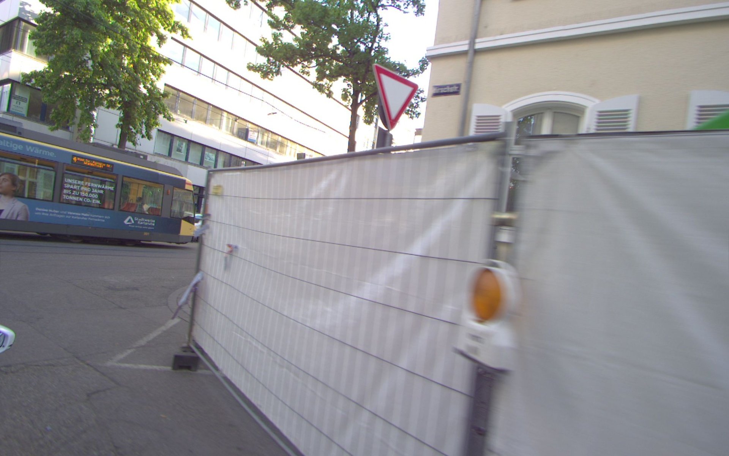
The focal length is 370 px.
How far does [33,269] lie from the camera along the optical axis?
25.4 feet

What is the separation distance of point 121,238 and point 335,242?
1453 cm

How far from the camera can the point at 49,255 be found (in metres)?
10.1

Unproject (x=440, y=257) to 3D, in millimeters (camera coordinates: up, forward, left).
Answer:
(-78, 1602, -317)

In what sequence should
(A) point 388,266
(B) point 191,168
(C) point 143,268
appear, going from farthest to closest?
(B) point 191,168 → (C) point 143,268 → (A) point 388,266

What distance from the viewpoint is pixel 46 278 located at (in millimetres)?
7181

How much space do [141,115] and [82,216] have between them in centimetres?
915

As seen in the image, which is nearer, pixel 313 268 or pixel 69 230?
pixel 313 268

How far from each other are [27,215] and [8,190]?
83cm

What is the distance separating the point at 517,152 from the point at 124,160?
15915 millimetres

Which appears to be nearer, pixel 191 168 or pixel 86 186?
pixel 86 186

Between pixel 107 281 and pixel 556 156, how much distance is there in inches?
347

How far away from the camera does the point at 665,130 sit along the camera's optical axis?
42.2 inches

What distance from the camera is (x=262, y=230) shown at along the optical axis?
10.2 ft

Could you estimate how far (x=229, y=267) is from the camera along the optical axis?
3.51 meters

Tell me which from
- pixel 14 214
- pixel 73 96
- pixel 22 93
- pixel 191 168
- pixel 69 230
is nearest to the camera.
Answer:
pixel 14 214

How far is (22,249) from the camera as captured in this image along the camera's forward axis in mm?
10440

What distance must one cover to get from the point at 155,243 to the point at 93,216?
2.43 metres

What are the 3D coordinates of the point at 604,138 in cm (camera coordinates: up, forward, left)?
(30, 116, -74)

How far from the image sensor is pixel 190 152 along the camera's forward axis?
2811 cm

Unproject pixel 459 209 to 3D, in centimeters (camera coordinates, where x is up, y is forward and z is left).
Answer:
(12, 159, -40)

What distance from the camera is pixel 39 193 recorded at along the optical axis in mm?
13186

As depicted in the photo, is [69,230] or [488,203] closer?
[488,203]
